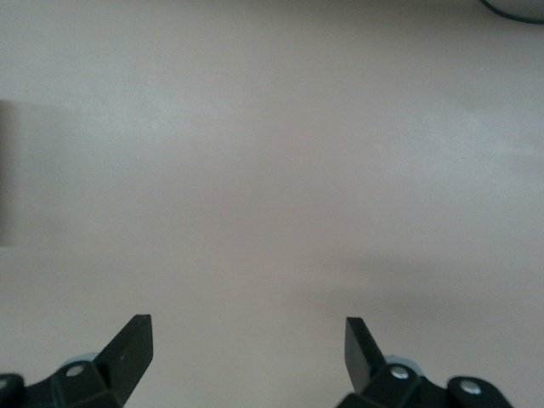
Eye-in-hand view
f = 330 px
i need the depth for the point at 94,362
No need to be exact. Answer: about 11 cm
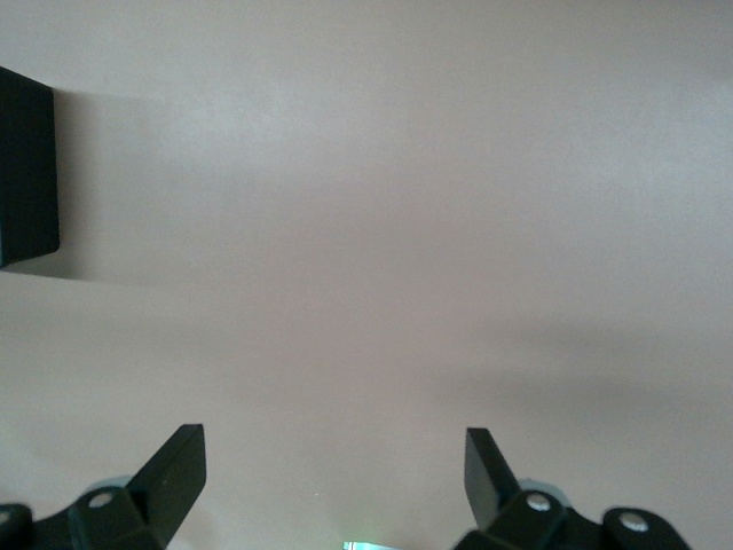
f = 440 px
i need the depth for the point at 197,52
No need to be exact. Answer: about 56 cm
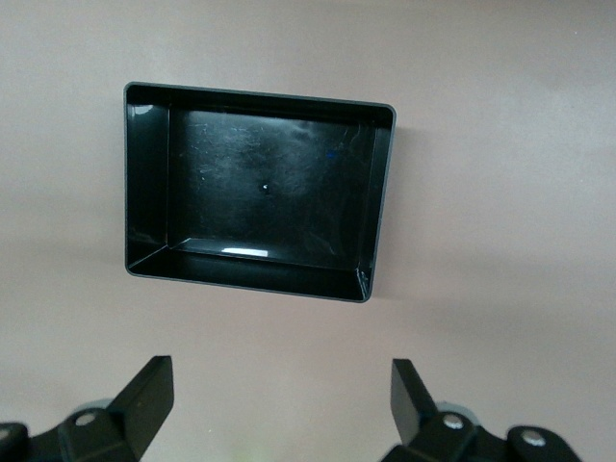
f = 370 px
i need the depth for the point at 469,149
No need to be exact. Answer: about 52 cm
